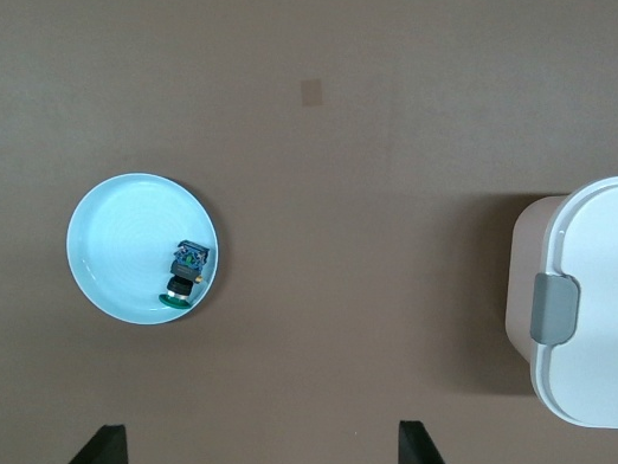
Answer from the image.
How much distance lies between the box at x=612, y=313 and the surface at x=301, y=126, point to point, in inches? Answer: 14.5in
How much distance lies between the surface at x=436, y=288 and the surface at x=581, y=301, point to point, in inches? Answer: 7.1in
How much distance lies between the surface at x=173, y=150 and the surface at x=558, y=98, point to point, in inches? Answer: 17.9in
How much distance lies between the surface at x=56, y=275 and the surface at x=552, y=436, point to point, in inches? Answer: 26.5in
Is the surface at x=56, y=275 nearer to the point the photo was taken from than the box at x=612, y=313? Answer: nope
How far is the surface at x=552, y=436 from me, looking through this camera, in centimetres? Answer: 59.0cm
